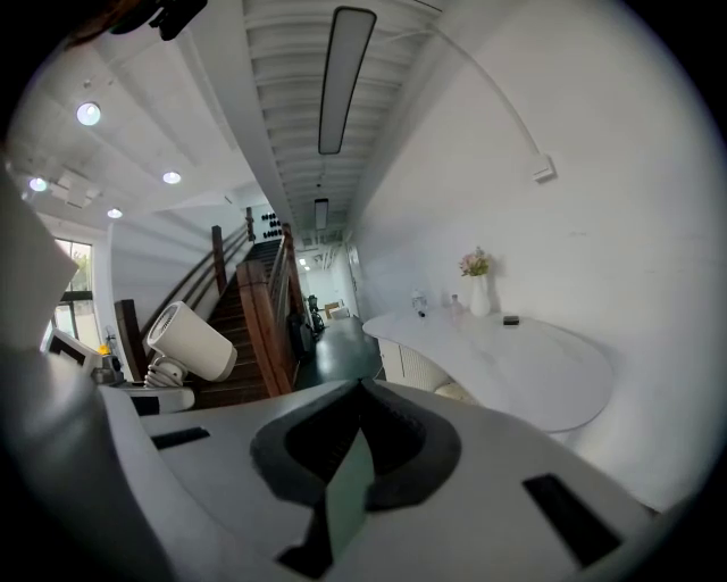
Operator: Check whether pixel (476, 338) lies at a greater depth than pixel (441, 298). Answer yes or no.
Robot: no
Operator: So is pixel (257, 201) further from the camera than 7 m, would you say? Answer yes or no.
Robot: no
Operator: From the camera, how far is pixel (266, 215) (m)?
Robot: 4.73
Operator: What's the depth of pixel (226, 399) in this frame (m)?
Robot: 1.23
Operator: How far away from the viewer does pixel (420, 308) sit (m)?
Robot: 1.07
Operator: i need the depth for pixel (205, 247)
I need it in m.
Robot: 2.32
